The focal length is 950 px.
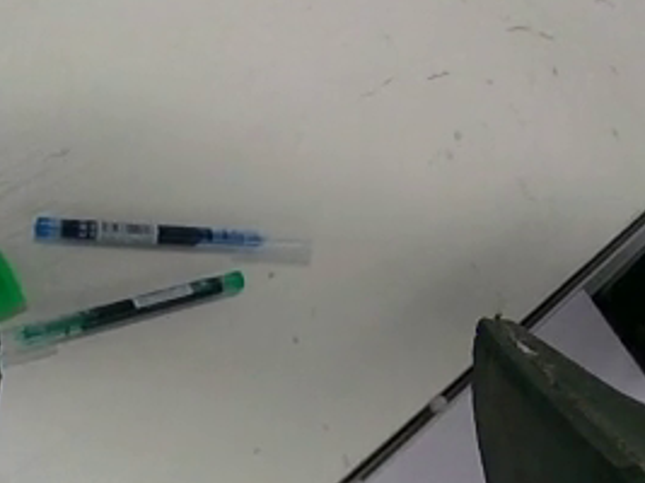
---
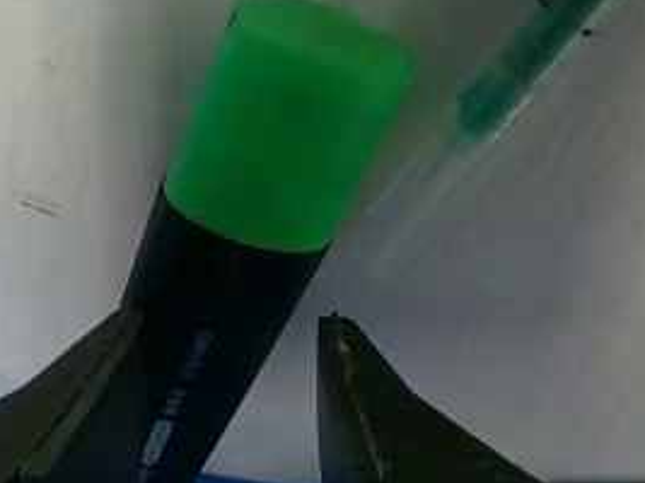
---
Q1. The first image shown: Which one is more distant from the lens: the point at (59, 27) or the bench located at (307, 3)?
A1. the bench located at (307, 3)

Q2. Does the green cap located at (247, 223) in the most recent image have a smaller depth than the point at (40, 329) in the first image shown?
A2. yes

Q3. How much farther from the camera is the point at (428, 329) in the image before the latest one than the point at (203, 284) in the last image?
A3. 370 mm

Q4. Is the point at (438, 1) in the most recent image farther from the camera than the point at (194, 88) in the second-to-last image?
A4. no

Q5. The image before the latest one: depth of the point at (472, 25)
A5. 606 mm

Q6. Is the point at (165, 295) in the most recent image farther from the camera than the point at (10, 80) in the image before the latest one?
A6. no

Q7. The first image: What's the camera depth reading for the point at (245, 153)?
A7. 504 mm

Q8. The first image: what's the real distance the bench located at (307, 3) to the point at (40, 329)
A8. 254 mm

